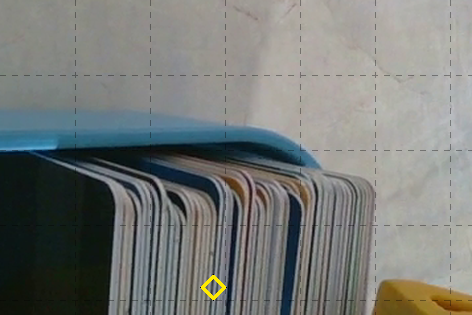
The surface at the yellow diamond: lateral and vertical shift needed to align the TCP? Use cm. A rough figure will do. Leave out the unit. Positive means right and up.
0, 2
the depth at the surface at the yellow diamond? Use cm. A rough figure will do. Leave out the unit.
7
